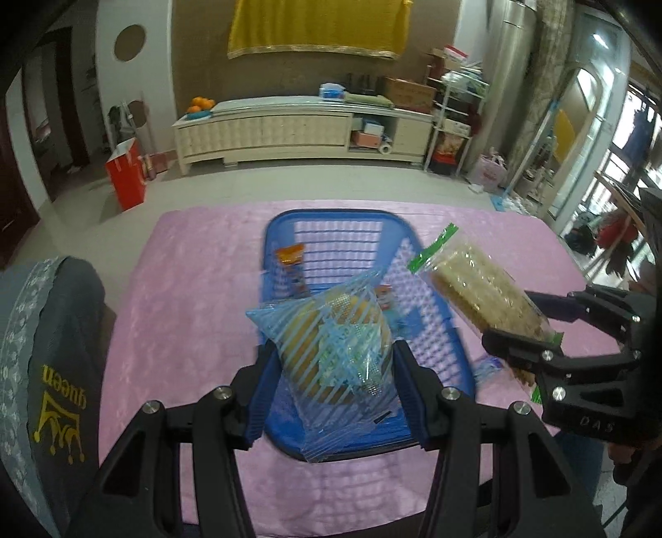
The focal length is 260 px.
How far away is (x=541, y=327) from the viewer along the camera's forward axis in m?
0.137

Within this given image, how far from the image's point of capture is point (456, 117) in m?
1.357

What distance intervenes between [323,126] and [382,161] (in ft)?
1.720

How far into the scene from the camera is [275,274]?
0.260 metres

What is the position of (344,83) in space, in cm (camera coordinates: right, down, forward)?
(6.6, -138.4, 142.4)

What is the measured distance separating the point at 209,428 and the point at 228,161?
171.8 centimetres

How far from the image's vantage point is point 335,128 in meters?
1.405

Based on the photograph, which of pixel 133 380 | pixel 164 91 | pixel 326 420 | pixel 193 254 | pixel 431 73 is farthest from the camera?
pixel 431 73

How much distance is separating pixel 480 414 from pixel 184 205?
4.912 ft

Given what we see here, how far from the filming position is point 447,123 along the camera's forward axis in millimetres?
1374

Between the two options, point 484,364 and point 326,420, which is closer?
point 326,420

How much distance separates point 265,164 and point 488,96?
171.9 centimetres

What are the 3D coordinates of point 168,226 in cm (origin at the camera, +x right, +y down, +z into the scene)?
(-35.2, -10.7, 44.4)

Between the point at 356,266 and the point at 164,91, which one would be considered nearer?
the point at 356,266

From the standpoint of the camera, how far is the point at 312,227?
12.35 inches

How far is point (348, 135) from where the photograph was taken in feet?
4.798

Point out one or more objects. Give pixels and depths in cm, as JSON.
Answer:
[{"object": "pink-covered counter", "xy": [195, 298], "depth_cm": 34.9}, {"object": "blue basket", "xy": [439, 344], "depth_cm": 23.0}, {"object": "cracker pack", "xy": [484, 290], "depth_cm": 14.7}, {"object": "blue-striped snack bag", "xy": [335, 348], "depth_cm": 10.2}, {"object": "orange packet", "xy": [292, 259], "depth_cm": 30.0}]

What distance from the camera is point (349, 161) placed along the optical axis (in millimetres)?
1621
